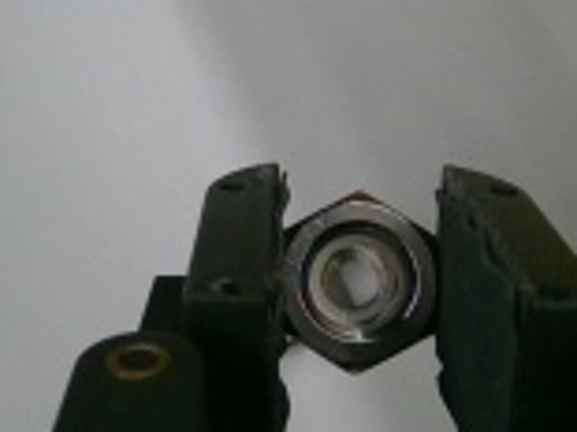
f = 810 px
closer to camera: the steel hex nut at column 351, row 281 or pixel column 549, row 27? the steel hex nut at column 351, row 281
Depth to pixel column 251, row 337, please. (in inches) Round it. approximately 3 inches
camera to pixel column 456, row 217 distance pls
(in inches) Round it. approximately 4 inches
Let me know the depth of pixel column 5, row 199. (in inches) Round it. approximately 9 inches
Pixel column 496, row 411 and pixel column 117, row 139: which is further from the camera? pixel column 117, row 139
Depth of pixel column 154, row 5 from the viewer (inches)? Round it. approximately 9 inches
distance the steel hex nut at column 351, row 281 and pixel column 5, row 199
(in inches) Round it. approximately 6 inches
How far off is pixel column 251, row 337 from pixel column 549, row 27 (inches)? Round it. approximately 7 inches
